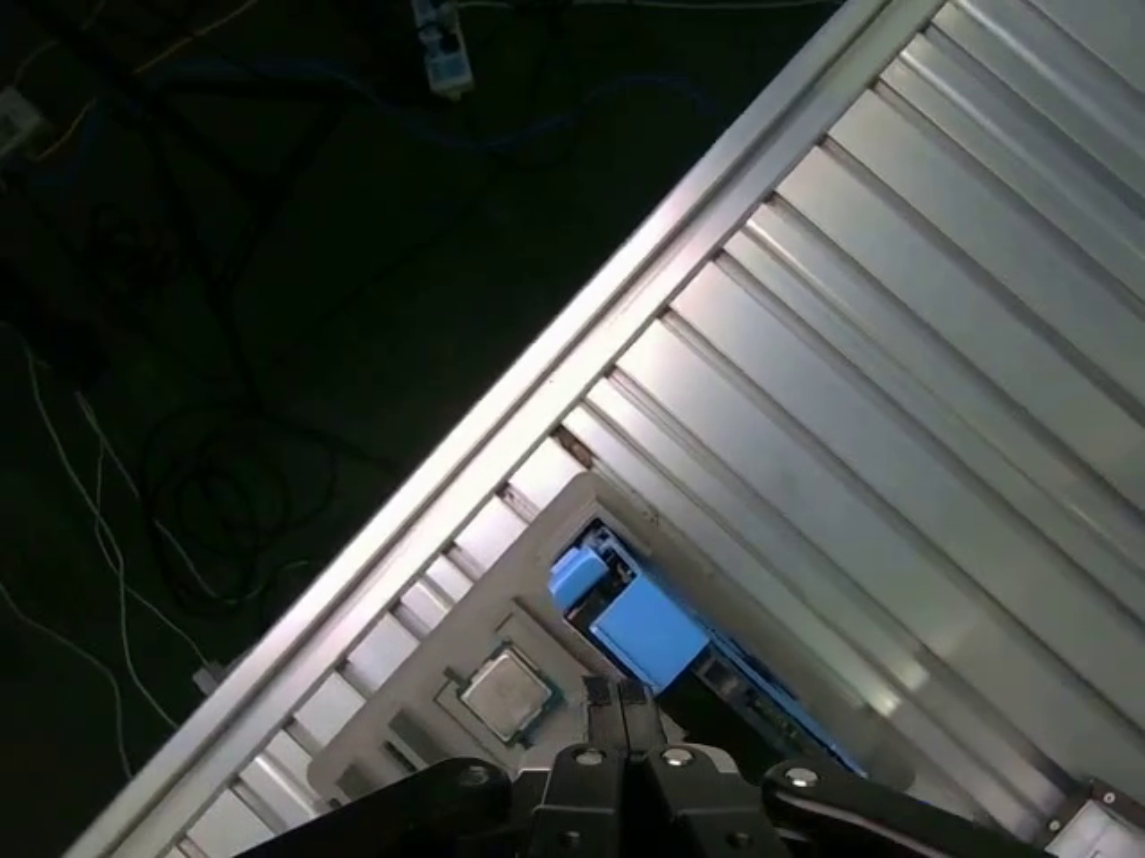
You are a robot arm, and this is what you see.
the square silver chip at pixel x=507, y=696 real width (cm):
3.4
